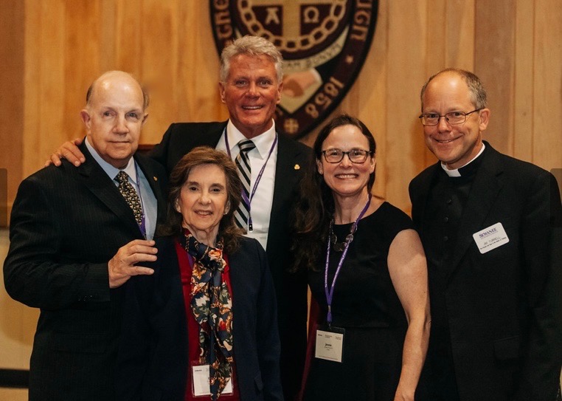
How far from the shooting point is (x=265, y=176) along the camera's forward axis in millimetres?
3049

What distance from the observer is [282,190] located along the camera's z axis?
116 inches

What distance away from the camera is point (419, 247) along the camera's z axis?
2.52 meters

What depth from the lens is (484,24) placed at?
3.72m

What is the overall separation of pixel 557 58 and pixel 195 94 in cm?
199

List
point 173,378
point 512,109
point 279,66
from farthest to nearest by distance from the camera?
1. point 512,109
2. point 279,66
3. point 173,378

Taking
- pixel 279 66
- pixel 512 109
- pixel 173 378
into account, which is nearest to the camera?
pixel 173 378

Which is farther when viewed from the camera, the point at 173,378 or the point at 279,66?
the point at 279,66

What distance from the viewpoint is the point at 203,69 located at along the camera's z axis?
405 centimetres

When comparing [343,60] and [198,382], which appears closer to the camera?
[198,382]

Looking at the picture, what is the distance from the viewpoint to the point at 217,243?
242 centimetres

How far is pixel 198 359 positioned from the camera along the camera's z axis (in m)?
2.27

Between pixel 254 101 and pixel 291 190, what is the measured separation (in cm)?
42

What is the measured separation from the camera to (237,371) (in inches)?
89.7

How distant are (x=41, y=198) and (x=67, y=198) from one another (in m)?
0.09

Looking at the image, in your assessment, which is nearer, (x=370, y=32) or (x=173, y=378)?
(x=173, y=378)

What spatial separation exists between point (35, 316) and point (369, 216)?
8.35 feet

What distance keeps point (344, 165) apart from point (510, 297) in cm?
75

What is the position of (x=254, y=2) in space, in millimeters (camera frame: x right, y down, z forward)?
(-147, -1110, 3910)

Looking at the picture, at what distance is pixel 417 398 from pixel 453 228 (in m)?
0.63

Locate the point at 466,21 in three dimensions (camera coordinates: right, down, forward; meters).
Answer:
(1.00, -0.96, 3.74)

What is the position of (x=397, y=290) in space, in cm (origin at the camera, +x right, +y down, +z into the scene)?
(41, 32, 247)

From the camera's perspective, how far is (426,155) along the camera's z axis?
3799 millimetres
